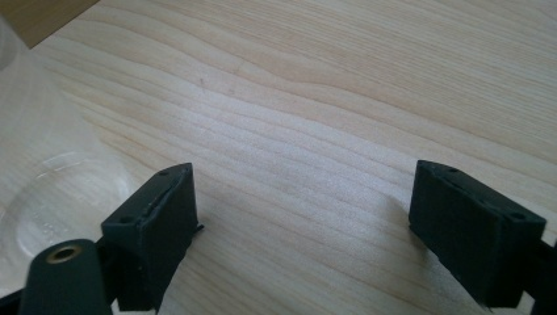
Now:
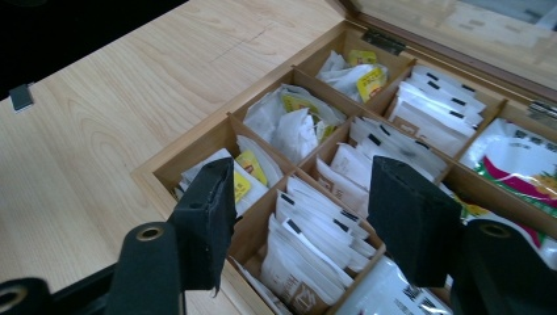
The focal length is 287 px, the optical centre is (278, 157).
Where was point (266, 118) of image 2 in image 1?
out of view
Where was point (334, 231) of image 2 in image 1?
out of view
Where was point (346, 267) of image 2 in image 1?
out of view
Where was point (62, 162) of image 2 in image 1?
out of view
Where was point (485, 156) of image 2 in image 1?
out of view
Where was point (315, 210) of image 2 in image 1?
out of view
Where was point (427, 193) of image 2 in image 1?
on the gripper
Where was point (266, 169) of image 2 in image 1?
out of view
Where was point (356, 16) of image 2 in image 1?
out of view
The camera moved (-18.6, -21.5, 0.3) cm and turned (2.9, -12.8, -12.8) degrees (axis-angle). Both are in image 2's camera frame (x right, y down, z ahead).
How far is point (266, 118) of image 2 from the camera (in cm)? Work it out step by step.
Match in image 1: out of view, so can't triangulate
Depth by eye ≈ 23.2 cm
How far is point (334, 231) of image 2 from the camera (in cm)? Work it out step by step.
Match in image 1: out of view, so can't triangulate
Depth by eye ≈ 15.7 cm
